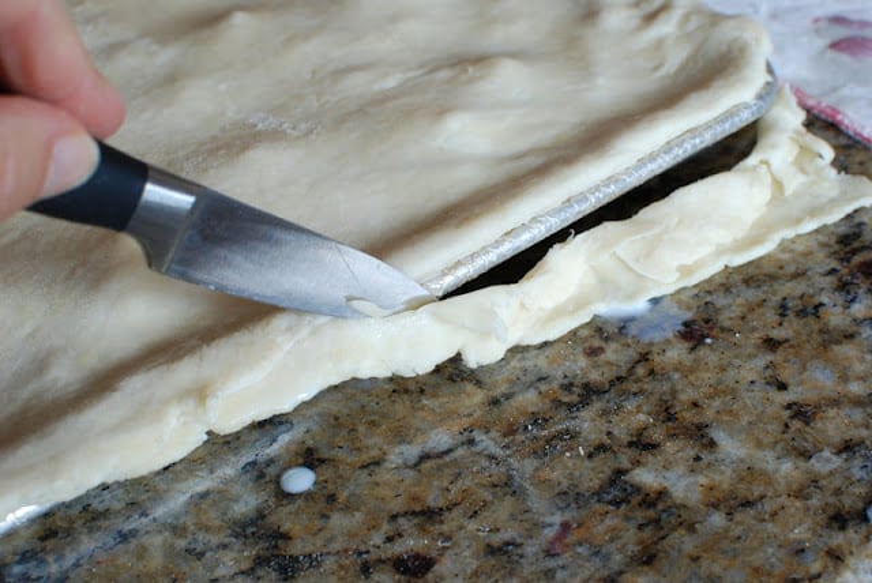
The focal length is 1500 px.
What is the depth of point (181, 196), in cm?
43.6
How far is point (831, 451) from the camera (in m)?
0.49
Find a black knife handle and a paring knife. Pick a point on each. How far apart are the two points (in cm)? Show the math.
Black knife handle: pixel (102, 192), depth ≈ 41.6 cm
Paring knife: pixel (230, 241), depth ≈ 45.3 cm
Difference across the image ≈ 3.3 cm
Depth difference = 45.3 - 41.6 = 3.7 cm
Straight-line distance = √(difference across the image² + depth difference²) = √(3.3² + 3.7²) = 5.0 cm
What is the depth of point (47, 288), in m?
0.49
